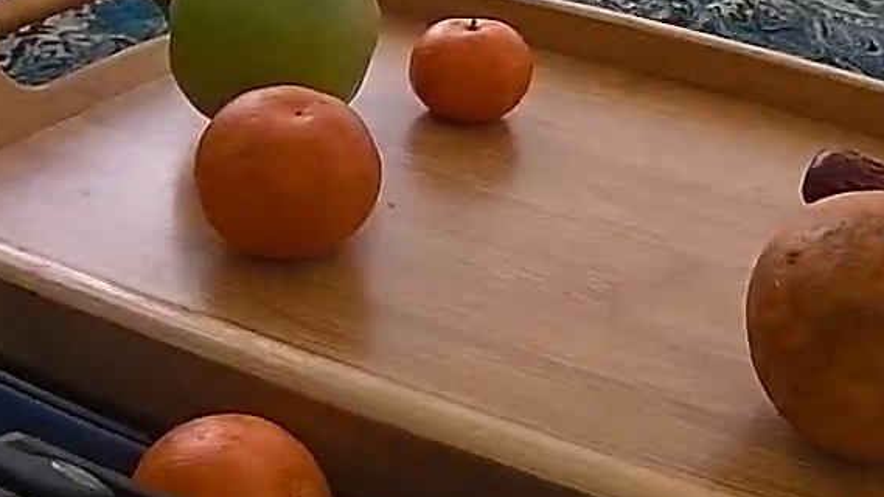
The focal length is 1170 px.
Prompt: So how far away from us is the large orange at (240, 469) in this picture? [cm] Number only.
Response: 16.0

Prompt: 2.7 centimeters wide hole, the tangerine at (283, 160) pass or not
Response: no

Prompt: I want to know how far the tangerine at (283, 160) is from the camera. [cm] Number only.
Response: 23.4

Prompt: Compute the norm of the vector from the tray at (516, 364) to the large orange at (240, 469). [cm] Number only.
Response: 8.0

